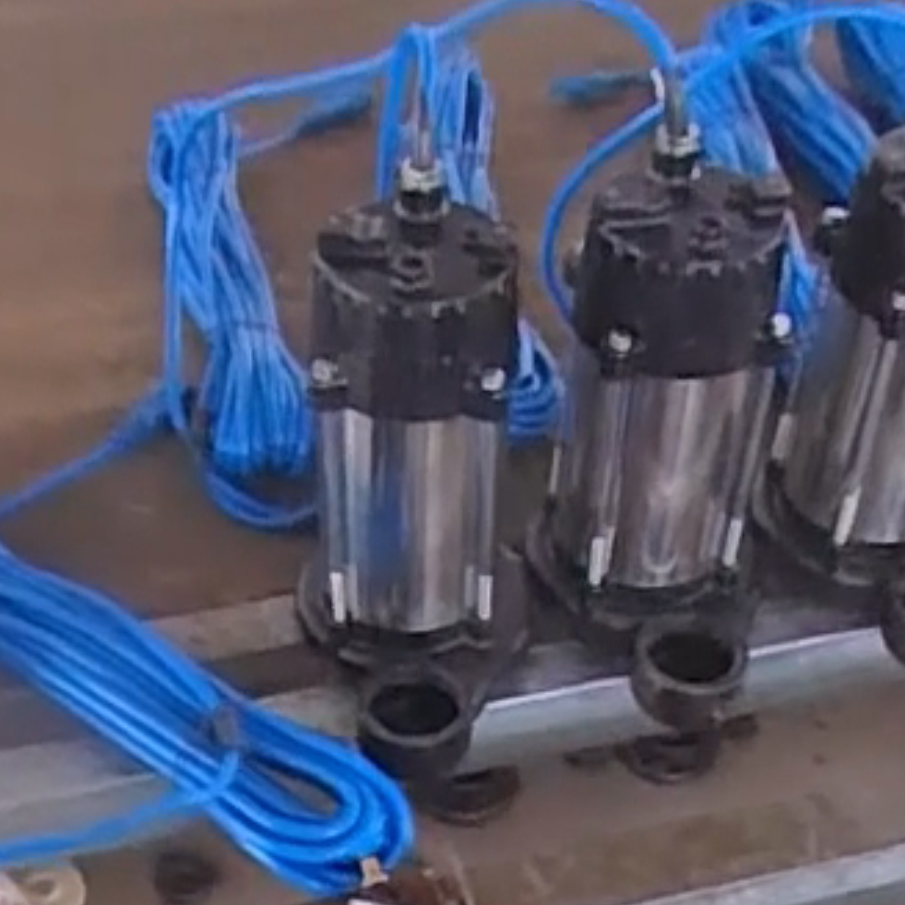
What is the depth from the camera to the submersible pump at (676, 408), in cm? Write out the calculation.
Edge pixels: (707, 157), (635, 704)
Actual size across the line of sight ≈ 26.4 cm
Size in the image = √((707 - 635)² + (704 - 157)²) = 552 px
Focal length ≈ 1550 px
Depth = focal length × actual size / size in the image = 1550 × 26.4 / 552 = 74.1 cm
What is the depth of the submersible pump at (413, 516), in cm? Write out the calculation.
Edge pixels: (413, 159), (413, 792)
Actual size across the line of sight ≈ 29.3 cm
Size in the image = 792 - 159 = 633 px
Depth = focal length × actual size / size in the image = 1550 × 29.3 / 633 = 71.7 cm
